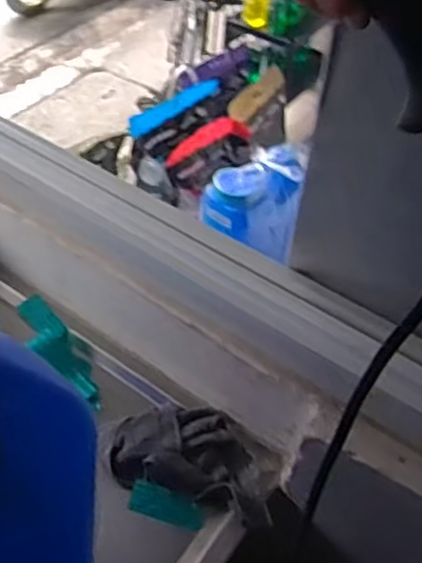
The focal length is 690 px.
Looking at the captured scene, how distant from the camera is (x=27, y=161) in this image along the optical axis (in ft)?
2.424

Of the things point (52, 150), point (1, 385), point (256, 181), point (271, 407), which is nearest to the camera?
point (1, 385)

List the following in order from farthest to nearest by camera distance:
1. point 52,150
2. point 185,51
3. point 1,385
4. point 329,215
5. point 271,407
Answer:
1. point 185,51
2. point 52,150
3. point 271,407
4. point 329,215
5. point 1,385

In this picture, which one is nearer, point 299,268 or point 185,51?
point 299,268

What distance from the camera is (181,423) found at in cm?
71.0

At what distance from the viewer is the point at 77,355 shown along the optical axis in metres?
0.772

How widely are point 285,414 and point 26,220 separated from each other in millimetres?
346

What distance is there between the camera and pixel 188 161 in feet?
5.938

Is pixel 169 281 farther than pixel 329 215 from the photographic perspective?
Yes

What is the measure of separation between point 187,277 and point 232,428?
16.7 cm

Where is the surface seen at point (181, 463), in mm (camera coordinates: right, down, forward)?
(-29, 172, 679)

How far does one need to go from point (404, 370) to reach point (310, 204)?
162 mm

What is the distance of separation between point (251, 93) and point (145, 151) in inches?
15.31

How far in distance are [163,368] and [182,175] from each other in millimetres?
1099

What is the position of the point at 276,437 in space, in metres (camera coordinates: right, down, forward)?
(0.062, 0.149, 0.690)

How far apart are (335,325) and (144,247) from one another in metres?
0.198

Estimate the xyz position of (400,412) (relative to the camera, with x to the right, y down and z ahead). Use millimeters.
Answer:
(157, 107, 595)

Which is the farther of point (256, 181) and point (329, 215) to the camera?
point (256, 181)

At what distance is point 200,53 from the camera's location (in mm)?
2722

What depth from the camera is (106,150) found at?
7.062 ft

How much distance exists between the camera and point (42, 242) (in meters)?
0.750

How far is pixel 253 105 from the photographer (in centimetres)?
198.8

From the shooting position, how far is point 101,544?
65.0 centimetres
